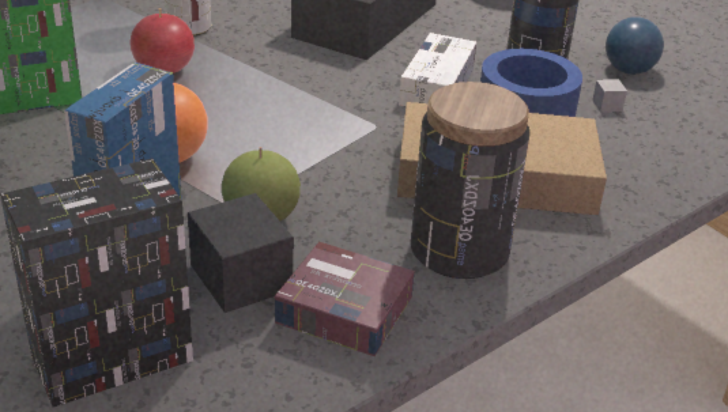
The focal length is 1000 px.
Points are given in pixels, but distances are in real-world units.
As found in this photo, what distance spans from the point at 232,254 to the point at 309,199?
17.6cm

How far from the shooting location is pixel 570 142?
3.140 ft

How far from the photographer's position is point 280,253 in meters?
0.79

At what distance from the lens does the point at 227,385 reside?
0.73 metres

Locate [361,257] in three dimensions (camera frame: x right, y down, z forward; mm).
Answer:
(-2, 42, 817)

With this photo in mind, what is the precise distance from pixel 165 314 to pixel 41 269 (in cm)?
10.3

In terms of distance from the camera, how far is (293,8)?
118.1cm

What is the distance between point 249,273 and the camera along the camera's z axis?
2.586ft

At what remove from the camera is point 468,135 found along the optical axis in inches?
30.04

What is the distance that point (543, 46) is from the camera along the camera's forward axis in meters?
1.14

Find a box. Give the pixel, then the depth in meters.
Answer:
(101, 278), 0.669 meters

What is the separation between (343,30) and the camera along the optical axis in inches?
45.73

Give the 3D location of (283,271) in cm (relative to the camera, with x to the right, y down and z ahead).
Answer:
(-6.4, 5.3, 80.6)

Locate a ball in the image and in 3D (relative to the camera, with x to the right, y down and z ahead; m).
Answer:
[634,45], at (0.309, -0.183, 1.129)
